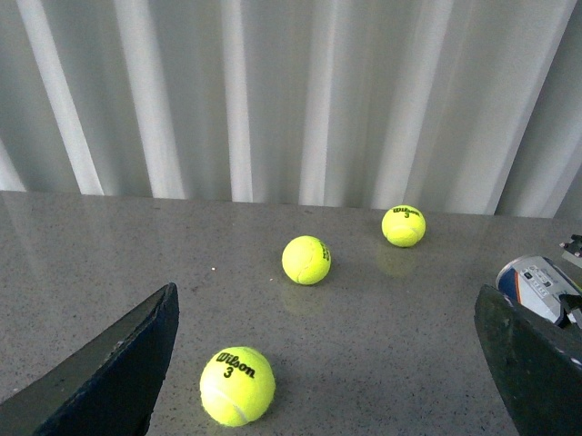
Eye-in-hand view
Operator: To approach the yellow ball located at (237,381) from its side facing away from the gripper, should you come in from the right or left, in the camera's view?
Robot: Left.
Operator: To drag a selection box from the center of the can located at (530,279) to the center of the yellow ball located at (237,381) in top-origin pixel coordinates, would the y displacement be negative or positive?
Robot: Positive.
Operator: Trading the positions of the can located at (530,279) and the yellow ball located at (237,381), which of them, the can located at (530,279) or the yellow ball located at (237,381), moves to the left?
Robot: The can.
